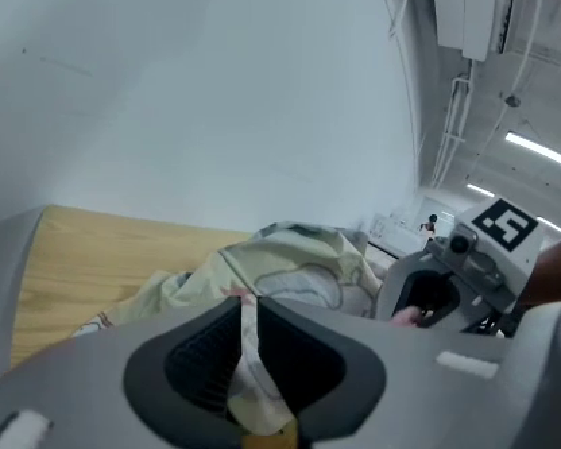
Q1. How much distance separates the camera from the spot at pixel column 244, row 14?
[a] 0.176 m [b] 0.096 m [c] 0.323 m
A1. c

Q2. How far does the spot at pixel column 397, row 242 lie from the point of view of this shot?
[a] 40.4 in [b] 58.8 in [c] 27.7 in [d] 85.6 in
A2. b

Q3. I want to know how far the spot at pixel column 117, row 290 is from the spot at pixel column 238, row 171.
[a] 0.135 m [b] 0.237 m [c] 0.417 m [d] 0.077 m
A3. c

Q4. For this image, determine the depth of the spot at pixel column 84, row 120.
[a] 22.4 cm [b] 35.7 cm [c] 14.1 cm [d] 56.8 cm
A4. a

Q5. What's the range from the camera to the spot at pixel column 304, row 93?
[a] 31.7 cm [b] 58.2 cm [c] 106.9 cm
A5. b

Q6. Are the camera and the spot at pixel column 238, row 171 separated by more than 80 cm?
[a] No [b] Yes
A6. a

